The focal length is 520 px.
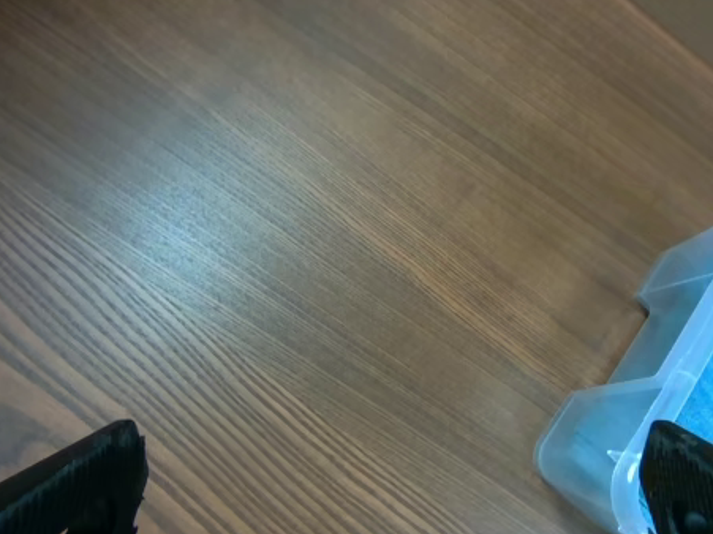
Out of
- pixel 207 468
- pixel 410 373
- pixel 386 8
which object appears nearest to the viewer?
pixel 207 468

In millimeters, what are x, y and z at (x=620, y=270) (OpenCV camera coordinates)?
(230, 3, 428)

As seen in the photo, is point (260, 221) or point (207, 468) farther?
point (260, 221)

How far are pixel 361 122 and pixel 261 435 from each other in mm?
255

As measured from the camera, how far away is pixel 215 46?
425 mm

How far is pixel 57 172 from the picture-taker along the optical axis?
383 mm

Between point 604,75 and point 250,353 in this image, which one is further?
point 604,75

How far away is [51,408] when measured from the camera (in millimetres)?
347

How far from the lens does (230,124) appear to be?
41.1 cm

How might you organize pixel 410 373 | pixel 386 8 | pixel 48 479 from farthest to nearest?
pixel 386 8
pixel 410 373
pixel 48 479

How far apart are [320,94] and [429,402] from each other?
0.861 ft

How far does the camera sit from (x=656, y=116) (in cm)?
47.3

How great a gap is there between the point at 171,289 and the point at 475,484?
0.26m

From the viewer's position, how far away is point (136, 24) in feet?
1.38

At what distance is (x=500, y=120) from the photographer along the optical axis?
0.45 metres

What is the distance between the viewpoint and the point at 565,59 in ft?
1.55

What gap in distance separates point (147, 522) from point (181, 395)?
80mm

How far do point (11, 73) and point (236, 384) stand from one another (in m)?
0.28

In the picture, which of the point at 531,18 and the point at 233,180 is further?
the point at 531,18

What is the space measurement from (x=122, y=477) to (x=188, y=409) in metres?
0.28

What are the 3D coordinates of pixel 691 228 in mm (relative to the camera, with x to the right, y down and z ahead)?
(311, -36, 450)

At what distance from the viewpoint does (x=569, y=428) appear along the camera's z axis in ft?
1.20

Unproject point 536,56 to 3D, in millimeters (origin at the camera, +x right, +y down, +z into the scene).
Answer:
(170, -199, 470)
